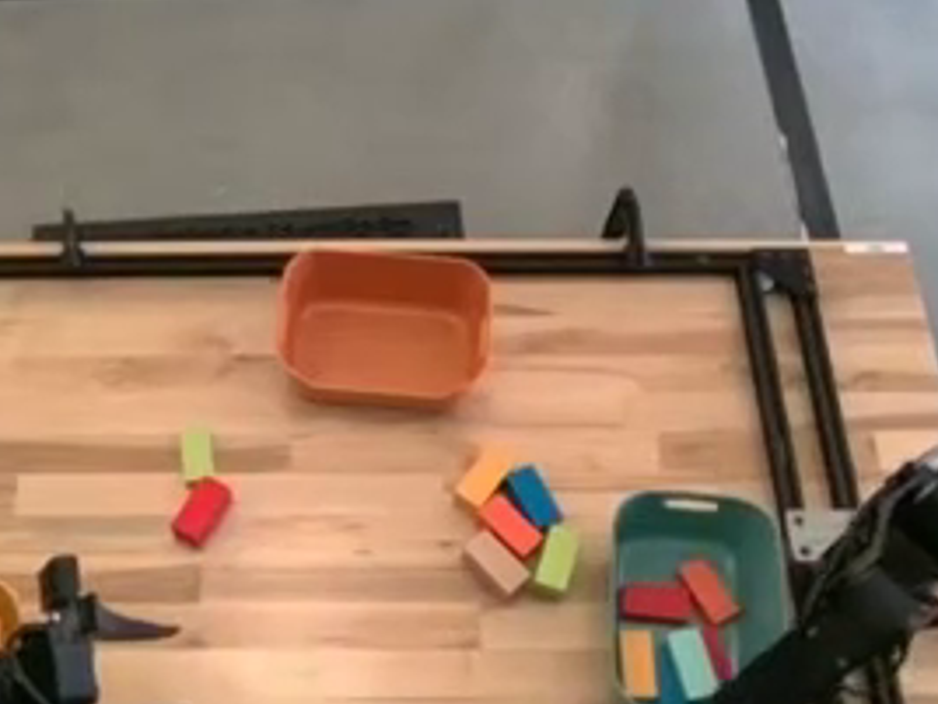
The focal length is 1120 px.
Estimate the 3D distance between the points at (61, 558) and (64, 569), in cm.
0.8
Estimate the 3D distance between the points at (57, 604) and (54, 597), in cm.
0.6
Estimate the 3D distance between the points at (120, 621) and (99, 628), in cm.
2.4
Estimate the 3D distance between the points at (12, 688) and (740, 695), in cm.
47.6
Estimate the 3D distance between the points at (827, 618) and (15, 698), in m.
0.522
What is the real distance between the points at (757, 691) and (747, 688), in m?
0.006
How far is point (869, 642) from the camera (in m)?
0.641
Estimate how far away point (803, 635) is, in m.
0.661
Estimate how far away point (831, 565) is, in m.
0.906
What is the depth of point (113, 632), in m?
0.814
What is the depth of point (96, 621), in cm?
80.9
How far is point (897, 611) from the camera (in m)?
0.639
